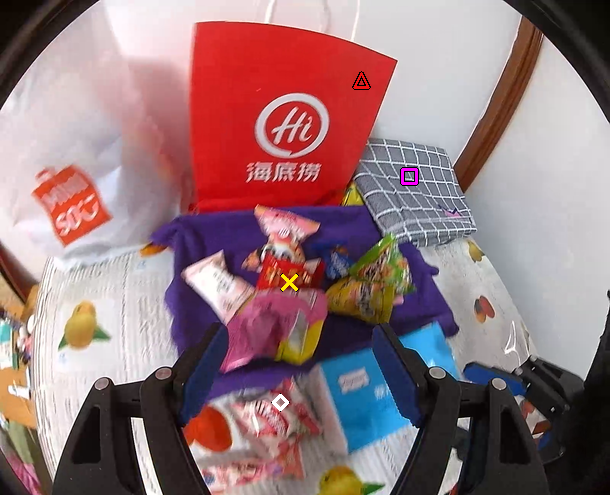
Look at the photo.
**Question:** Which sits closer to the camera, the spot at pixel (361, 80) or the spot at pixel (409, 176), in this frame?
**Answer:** The spot at pixel (361, 80).

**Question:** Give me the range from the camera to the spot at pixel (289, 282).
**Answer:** Around 24.8 centimeters.

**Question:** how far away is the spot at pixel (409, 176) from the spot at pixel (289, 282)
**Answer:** Around 36.1 centimeters.

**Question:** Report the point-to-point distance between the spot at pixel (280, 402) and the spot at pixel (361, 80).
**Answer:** Around 35.1 centimeters.

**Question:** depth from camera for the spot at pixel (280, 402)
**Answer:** Around 19.2 centimeters.

